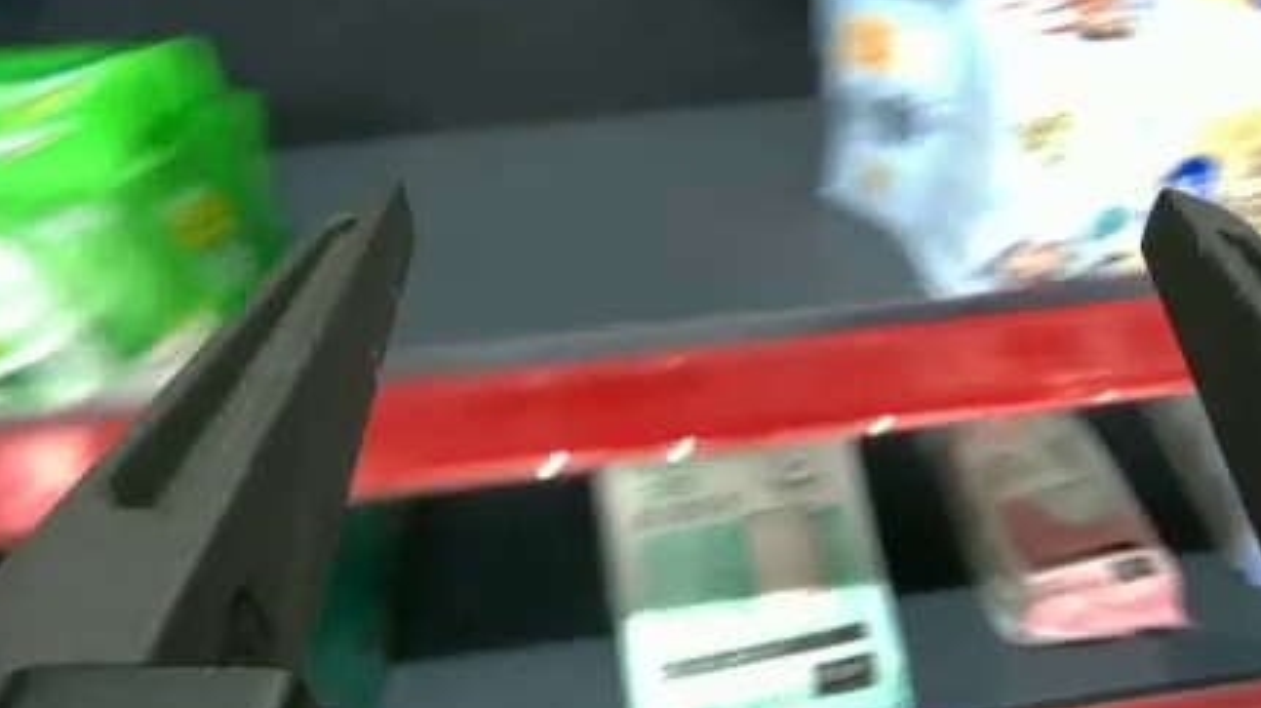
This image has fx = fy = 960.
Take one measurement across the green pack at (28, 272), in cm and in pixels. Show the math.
Physical size: about 12.3 cm
Edge pixels: (20, 48), (33, 410)
Apparent size = sqrt((33 - 20)^2 + (410 - 48)^2) = 362 px
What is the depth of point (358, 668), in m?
0.634
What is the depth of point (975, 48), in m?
0.305
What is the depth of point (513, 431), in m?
0.348
